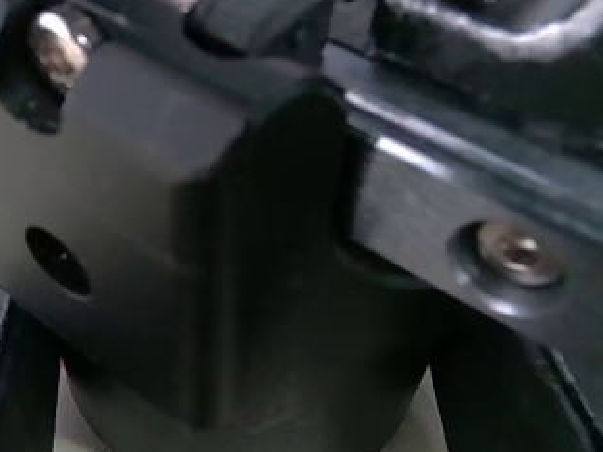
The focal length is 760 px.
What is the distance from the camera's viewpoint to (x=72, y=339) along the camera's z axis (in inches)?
2.46

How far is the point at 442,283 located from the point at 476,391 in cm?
2.8

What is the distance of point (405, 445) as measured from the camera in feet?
0.318

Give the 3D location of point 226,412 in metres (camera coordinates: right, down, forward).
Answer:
(-0.006, 0.014, 0.058)

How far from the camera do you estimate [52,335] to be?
2.90 inches

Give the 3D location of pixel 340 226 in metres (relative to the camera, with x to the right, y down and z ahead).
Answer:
(0.003, 0.000, 0.054)

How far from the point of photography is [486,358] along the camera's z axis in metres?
0.076

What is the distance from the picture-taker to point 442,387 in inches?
3.23

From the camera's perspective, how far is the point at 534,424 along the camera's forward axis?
7.0cm

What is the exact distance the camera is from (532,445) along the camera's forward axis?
0.070 m

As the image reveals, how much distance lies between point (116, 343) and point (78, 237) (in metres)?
0.010

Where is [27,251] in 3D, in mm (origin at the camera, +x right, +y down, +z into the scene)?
(-21, 2, 57)

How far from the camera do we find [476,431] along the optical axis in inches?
3.07

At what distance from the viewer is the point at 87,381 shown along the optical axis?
75 millimetres
